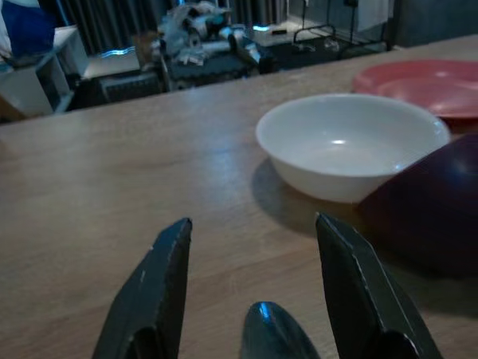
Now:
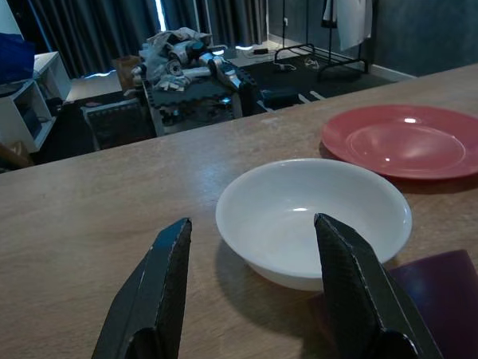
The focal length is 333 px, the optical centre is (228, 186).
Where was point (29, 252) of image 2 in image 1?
[72, 178]
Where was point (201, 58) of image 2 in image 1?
[220, 33]
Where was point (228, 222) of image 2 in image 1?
[267, 142]
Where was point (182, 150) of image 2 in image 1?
[212, 99]
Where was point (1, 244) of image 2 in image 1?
[44, 172]
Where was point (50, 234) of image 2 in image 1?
[90, 164]
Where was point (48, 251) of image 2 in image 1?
[90, 177]
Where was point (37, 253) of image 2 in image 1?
[80, 178]
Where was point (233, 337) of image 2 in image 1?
[272, 240]
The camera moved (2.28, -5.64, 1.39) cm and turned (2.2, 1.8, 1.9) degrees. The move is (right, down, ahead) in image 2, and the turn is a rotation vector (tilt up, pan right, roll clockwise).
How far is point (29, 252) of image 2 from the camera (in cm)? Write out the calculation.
Match in image 1: (72, 178)
Lens distortion: small
With the camera's turn undone = (72, 178) rotated by (-2.2, -1.8, -1.9) degrees = (59, 196)
Disparity in y = 196 - 252 = -56 px
Pixels from centre = 196 - 186 = 10 px
Depth = (focal length * move down - pixels from centre * move ahead) / disparity = (333 * (-5.64) - 10 * 1.39) / (-56) = (-1878.12 - 13.9) / (-56) = -1892.02 / (-56) = 33.8 cm
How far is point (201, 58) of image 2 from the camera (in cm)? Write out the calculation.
Match in image 1: (220, 33)
Lens distortion: small
With the camera's turn undone = (220, 33) rotated by (-2.2, -1.8, -1.9) degrees = (205, 49)
Disparity in y = 49 - 58 = -9 px, too small to triangulate
Depth by eye ≈ 174.1 cm
